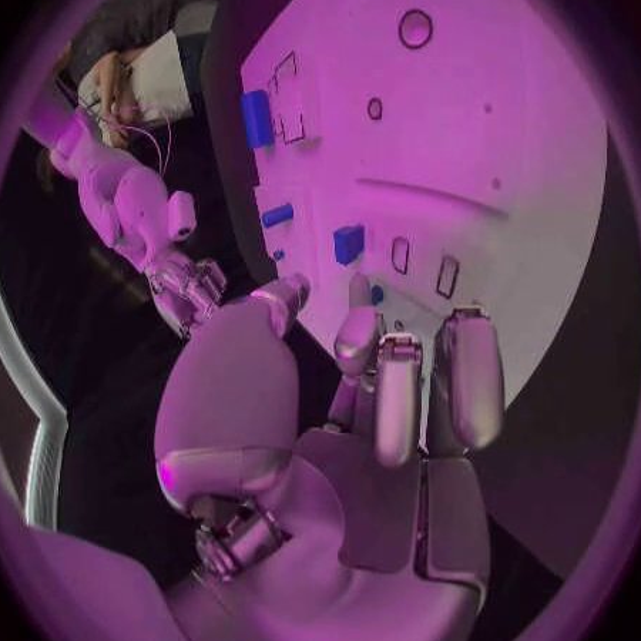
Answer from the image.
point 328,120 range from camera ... 0.13 metres.
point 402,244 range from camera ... 0.13 metres.
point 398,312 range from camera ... 0.16 metres.
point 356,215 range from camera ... 0.15 metres.
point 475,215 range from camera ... 0.08 metres.
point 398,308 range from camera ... 0.16 metres.
